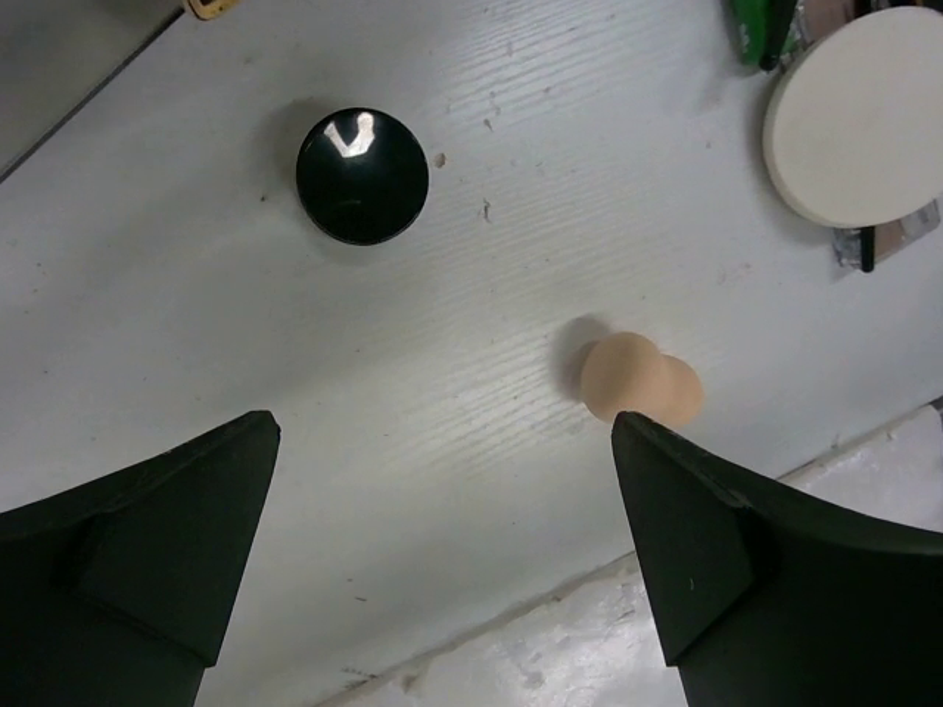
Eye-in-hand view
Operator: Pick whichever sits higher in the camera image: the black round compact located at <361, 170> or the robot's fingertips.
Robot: the black round compact located at <361, 170>
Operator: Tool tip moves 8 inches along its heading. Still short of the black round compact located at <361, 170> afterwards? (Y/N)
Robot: N
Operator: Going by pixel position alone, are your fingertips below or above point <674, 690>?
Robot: above
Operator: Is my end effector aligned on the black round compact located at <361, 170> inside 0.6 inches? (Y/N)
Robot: N
